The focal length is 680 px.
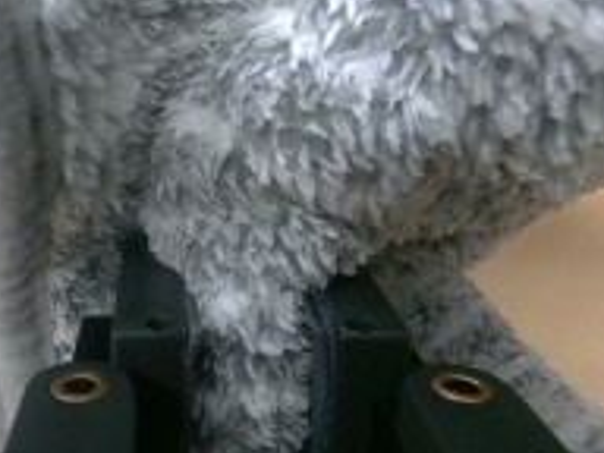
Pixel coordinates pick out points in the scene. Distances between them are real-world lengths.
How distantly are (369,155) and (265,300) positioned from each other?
0.84 inches

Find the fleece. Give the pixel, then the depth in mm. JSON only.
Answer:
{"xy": [375, 95], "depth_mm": 81}

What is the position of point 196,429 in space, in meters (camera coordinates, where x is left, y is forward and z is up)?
(0.013, 0.084, -0.025)

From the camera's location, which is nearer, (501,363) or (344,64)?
(344,64)

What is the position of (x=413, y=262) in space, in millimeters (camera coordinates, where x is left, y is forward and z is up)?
(-15, 99, -5)

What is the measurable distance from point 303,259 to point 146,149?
25 mm

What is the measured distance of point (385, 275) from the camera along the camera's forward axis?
9.8 centimetres

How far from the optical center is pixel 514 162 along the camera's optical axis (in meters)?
0.09

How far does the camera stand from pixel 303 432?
0.09m

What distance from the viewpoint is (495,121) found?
8.2 centimetres

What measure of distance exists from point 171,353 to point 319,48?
0.04 m

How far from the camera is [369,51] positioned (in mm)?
81

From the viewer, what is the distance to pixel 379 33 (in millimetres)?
81

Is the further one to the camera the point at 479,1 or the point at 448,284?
the point at 448,284

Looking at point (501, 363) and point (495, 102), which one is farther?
point (501, 363)

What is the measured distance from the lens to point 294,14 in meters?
0.08

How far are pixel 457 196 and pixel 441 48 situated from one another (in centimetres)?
1.9

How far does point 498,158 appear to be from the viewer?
85 mm
